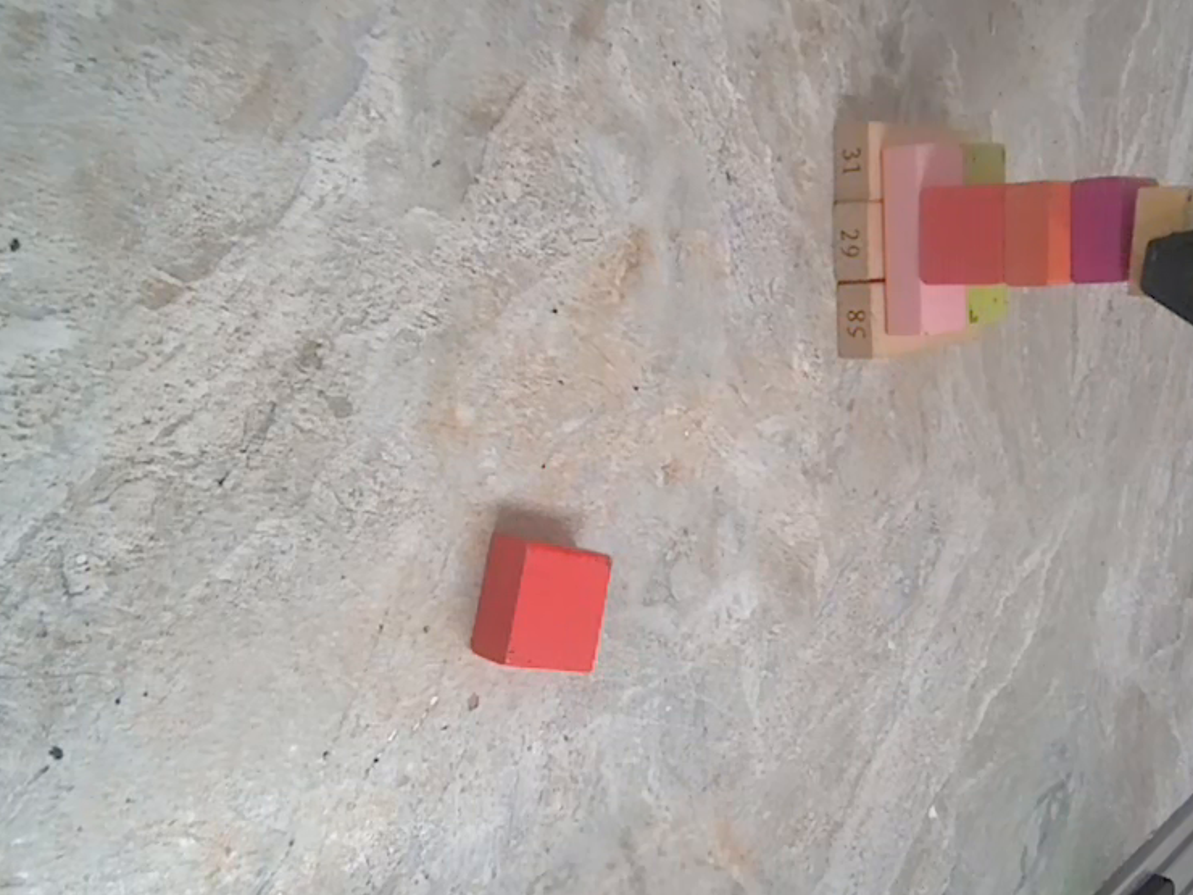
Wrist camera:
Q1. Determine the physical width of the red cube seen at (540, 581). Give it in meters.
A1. 0.032

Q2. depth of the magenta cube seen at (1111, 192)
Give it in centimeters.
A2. 36.0

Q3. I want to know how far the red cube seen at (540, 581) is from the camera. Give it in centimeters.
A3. 27.5

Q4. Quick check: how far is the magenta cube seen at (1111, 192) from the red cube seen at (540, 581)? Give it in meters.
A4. 0.228

